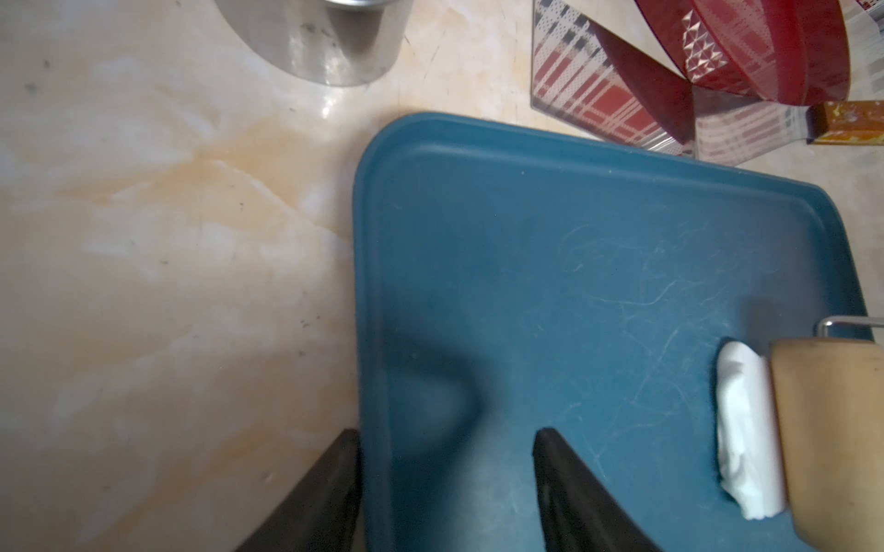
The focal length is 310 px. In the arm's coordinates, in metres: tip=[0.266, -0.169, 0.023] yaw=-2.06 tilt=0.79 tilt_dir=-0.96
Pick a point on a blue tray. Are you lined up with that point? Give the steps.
Blue tray: pixel (563, 267)
Going straight down, the gripper lands at: (434, 439)
Gap right in the picture: about 0.061 m
Gap up in the picture: about 0.061 m
Picture right, in the arm's axes = (cos(yaw), sin(yaw)) = (cos(-2.06), sin(-2.06)) = (-0.470, -0.883)
Picture up, in the arm's axes = (-sin(yaw), cos(yaw)) = (0.883, -0.470)
Move = gap right * picture right + gap up * picture up = 0.061 * (-0.470, -0.883) + 0.061 * (0.883, -0.470) = (0.025, -0.083) m
Target = tip + move = (0.266, -0.169) + (0.025, -0.083) = (0.291, -0.252) m
Length of the move = sqrt(0.025^2 + (-0.083)^2) = 0.087 m
Lined up (within 0.02 m)? 0.087 >= 0.02, so no
